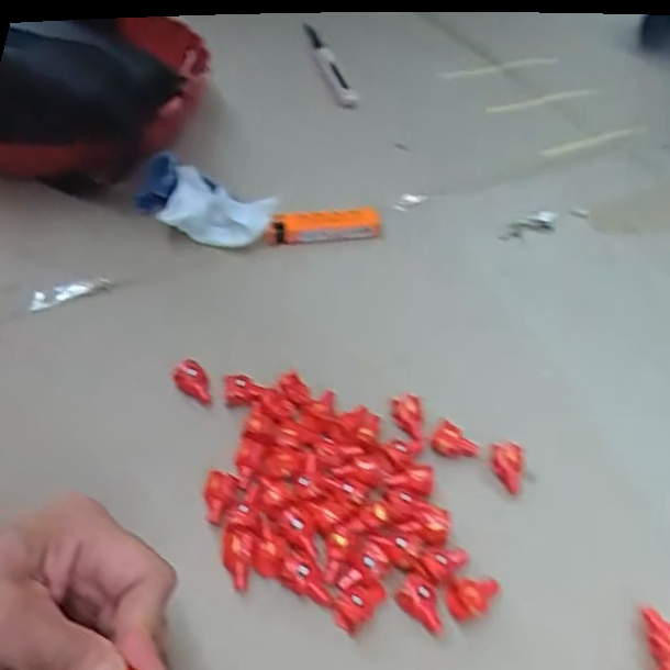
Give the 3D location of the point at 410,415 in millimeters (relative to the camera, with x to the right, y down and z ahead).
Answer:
(41, 44, 365)

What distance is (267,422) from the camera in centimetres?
35.8

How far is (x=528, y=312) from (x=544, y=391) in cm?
8.9

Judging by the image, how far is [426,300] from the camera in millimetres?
561

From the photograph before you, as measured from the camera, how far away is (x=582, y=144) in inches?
23.50

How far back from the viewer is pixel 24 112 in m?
0.458

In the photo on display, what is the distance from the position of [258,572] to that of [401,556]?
6.7 centimetres

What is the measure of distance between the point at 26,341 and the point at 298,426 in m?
0.176

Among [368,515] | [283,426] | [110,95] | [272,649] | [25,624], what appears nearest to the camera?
[25,624]

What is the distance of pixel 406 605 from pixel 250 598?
7.2 cm

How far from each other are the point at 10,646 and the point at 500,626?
0.676 ft

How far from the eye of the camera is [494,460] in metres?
0.357

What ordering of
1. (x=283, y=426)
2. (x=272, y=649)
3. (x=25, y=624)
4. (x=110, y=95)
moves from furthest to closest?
(x=110, y=95)
(x=283, y=426)
(x=272, y=649)
(x=25, y=624)

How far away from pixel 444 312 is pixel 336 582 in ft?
1.002

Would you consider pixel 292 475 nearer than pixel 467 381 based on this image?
Yes

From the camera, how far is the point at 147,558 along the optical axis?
0.260 m

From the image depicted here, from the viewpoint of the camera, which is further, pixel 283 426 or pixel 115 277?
pixel 115 277

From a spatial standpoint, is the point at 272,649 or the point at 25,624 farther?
the point at 272,649

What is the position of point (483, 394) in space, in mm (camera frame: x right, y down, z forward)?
(142, 57, 640)

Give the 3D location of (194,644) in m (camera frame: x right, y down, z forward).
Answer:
(-0.061, 0.134, 0.289)

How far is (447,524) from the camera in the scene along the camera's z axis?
1.077 feet

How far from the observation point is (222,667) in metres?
0.285

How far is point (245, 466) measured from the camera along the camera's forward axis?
1.121ft
